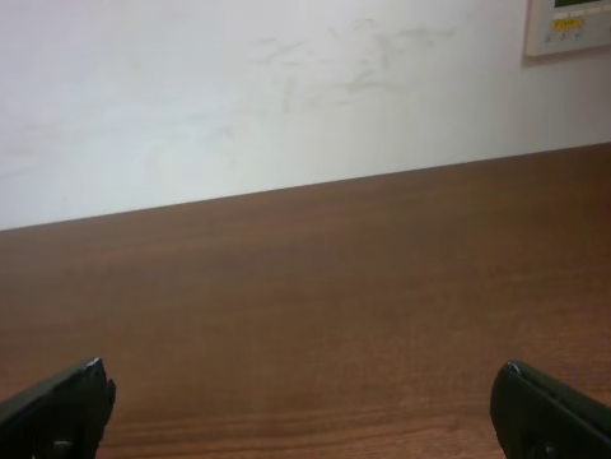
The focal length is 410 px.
Compute the depth difference, pixel (x=200, y=60) minus pixel (x=556, y=281). Answer in cm. Number only.
17.1
Could you estimate how far pixel (x=499, y=142) is from the camera (cm)? Number only.
61.7
Tell me the distance from the viewpoint to pixel (x=573, y=176). Answer in cm. Number only.
54.1
Range to pixel (x=29, y=293) (cm)? Number only.
46.7
Report the depth value at pixel (x=224, y=227). Answer in cm. Number only.
54.5
In this picture, how far from the camera is pixel (x=191, y=236) (cm)? Number only.
53.6
Distance, pixel (x=200, y=60) to pixel (x=224, y=227) (cm)? Number only.
22.2
